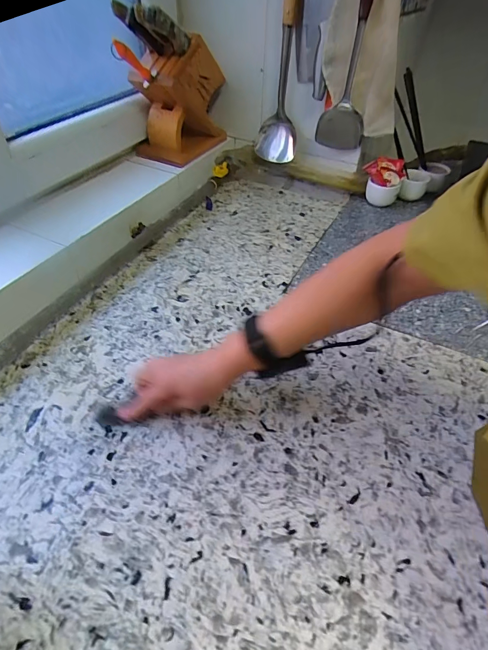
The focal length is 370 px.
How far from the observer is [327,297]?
35.1 centimetres

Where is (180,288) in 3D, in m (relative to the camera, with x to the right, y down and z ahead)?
(-0.105, -0.061, 0.611)

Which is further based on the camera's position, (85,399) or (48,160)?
(48,160)

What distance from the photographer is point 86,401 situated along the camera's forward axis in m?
0.459

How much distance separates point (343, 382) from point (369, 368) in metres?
0.047

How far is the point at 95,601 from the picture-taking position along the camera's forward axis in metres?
0.320

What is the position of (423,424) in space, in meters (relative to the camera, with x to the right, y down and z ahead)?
(0.216, 0.120, 0.444)

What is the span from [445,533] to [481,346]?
28.0 centimetres

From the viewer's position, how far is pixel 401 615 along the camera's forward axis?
31.7cm

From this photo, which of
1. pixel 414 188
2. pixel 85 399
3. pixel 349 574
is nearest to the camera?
pixel 349 574

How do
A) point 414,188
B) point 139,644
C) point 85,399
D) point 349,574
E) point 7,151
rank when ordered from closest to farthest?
1. point 139,644
2. point 349,574
3. point 85,399
4. point 7,151
5. point 414,188

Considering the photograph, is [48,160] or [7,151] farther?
[48,160]

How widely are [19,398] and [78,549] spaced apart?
207mm

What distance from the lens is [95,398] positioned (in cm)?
46.1

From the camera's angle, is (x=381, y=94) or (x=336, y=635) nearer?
(x=336, y=635)

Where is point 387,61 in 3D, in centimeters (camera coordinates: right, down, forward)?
(24.7, -45.3, 63.3)

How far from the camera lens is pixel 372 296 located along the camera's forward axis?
34.5 cm

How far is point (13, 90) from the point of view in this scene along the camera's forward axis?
1.873ft

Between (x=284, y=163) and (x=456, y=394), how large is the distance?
2.011ft

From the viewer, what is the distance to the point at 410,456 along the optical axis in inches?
16.37

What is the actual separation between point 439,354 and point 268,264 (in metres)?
0.311

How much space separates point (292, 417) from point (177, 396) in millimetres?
142

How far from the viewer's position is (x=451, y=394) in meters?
0.474
